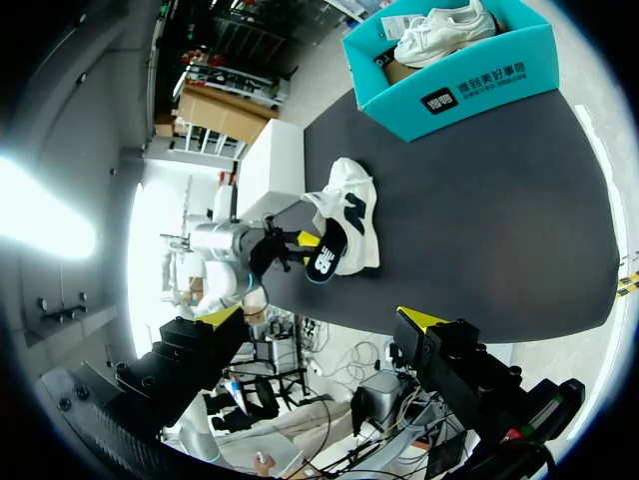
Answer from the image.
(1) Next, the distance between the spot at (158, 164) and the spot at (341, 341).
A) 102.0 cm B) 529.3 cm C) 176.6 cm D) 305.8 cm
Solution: B) 529.3 cm
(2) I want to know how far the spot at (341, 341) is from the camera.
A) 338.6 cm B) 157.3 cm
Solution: B) 157.3 cm
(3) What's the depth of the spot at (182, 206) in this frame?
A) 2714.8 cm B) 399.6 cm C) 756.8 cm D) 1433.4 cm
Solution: B) 399.6 cm
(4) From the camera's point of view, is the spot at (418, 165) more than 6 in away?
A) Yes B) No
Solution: A) Yes
